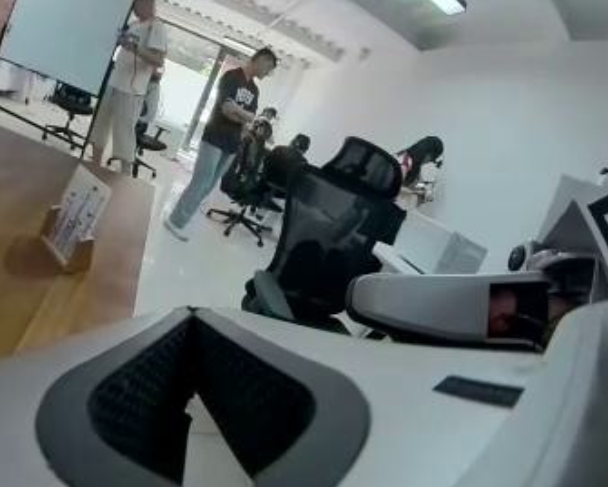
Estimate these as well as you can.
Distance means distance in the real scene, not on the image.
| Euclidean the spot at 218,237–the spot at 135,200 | 7 feet |
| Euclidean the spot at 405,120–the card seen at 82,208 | 12 feet |
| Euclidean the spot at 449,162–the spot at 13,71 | 20 feet |
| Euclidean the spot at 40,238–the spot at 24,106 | 15 feet |
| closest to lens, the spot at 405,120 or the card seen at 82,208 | The card seen at 82,208 |
